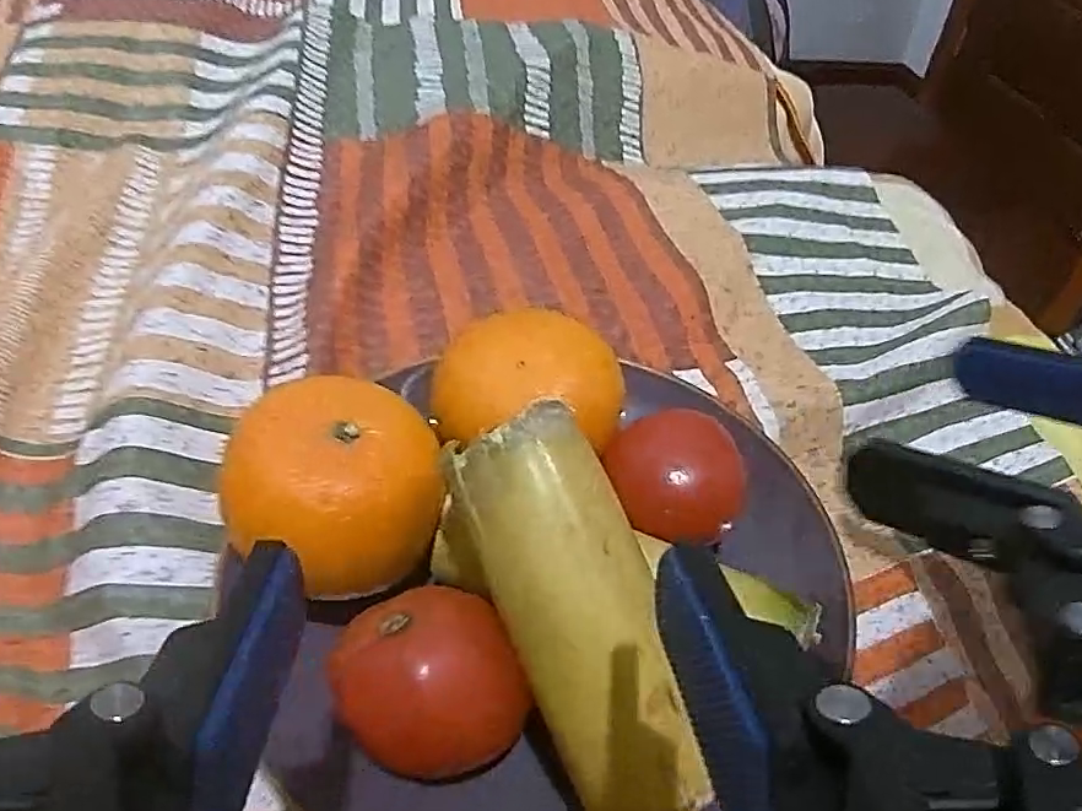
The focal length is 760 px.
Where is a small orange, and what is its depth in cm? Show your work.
Location: (329, 465)
Edges: (331, 376), (331, 596)
Size in the image = 596 - 376 = 220 px
True size ≈ 6.2 cm
Depth = focal length × true size / size in the image = 760 × 6.2 / 220 = 21.4 cm
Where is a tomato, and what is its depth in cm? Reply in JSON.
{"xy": [431, 693], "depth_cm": 16.3}
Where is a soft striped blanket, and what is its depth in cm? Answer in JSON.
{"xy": [178, 161], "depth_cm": 36.8}
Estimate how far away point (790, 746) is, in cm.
7.2
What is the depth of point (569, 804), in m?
0.178
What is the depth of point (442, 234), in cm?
34.4
